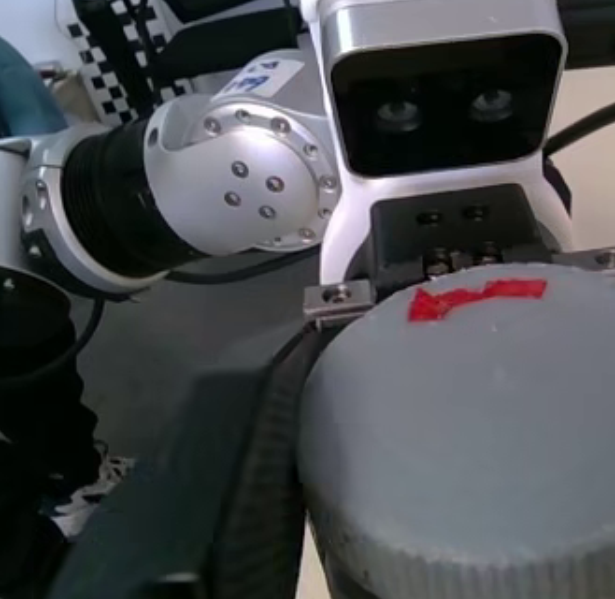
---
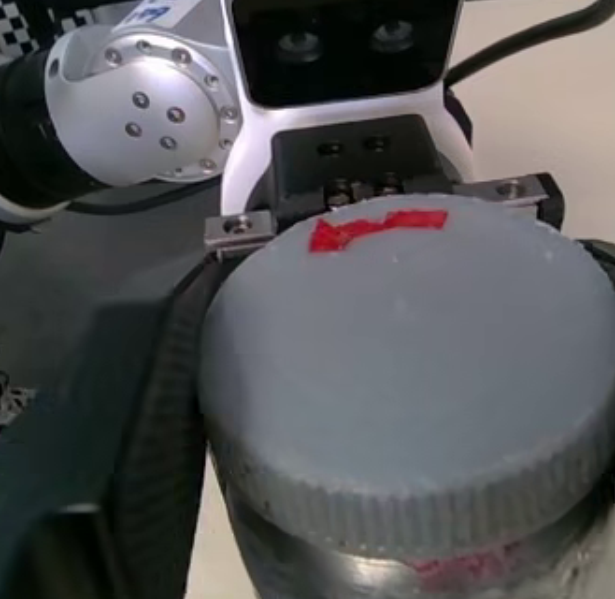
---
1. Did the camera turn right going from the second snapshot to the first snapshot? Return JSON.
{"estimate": "no"}
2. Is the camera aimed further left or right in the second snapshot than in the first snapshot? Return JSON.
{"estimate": "right"}
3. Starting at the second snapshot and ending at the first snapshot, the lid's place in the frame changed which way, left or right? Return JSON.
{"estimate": "right"}
